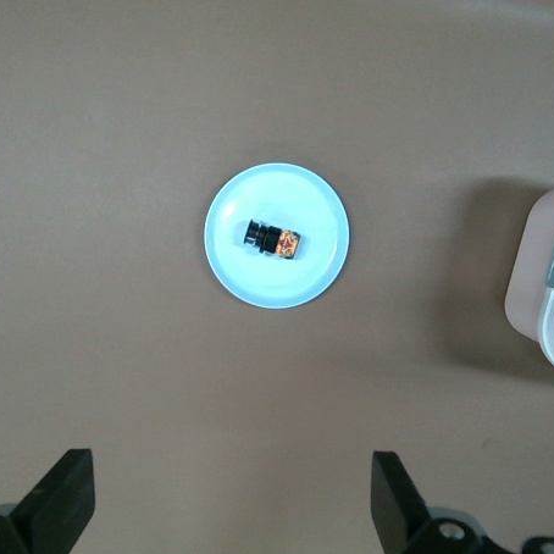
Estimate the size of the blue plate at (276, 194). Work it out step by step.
True size ≈ 18.5 cm
Edges: (276, 164), (276, 308)
Size in pixels = 308 − 164 = 144 px
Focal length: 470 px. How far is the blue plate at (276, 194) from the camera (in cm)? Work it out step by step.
Distance from the camera = focal length × true size / size in pixels = 470 × 18.5 / 144 = 60.4 cm
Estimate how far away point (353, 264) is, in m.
0.63
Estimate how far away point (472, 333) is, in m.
0.64
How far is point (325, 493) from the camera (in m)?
0.68
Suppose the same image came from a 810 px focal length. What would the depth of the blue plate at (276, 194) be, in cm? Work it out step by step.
Distance from the camera = focal length × true size / size in pixels = 810 × 18.5 / 144 = 104.1 cm
